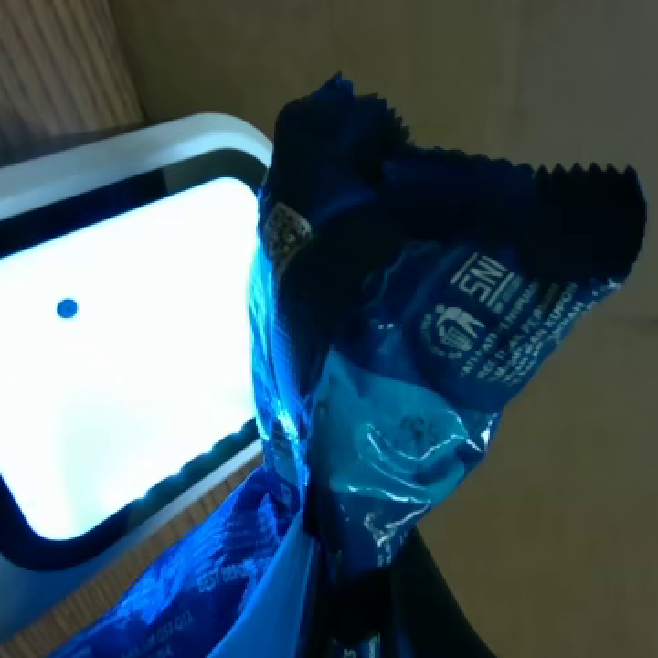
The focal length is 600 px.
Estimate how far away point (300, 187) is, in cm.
8.0
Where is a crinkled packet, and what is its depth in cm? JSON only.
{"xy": [441, 256], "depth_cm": 7.2}
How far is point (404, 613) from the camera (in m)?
0.063
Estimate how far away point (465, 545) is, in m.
0.287
